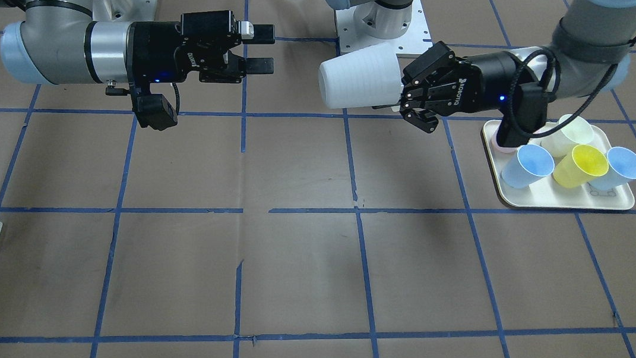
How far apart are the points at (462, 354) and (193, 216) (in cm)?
56.1
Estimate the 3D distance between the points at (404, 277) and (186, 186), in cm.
47.4
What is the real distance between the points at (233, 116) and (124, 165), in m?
0.26
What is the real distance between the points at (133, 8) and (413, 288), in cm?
95.0
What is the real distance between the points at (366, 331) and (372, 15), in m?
0.75
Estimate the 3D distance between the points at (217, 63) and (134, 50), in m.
0.10
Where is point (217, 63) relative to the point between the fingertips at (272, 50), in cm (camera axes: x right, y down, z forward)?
-7.0, 1.5, 0.6
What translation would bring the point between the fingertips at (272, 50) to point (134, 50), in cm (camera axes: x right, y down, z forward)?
-16.1, 0.9, -3.9
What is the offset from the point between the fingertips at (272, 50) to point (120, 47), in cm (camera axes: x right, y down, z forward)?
-17.8, 0.6, -4.0
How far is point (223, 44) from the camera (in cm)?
47.5
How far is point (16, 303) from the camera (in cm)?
74.4
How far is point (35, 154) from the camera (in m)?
0.90
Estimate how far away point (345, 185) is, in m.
0.89
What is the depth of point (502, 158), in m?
0.94
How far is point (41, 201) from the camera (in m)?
0.84
